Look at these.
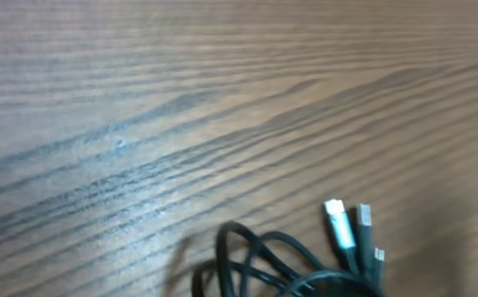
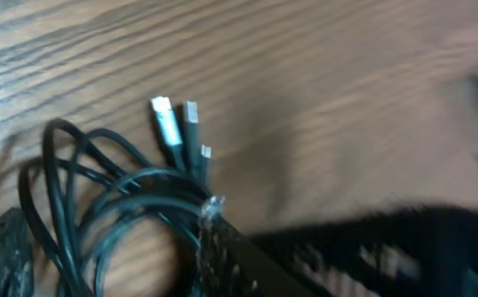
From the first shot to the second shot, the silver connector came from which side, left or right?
right

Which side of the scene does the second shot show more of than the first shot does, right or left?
right

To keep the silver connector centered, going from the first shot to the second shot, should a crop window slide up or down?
up

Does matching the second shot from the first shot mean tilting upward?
no

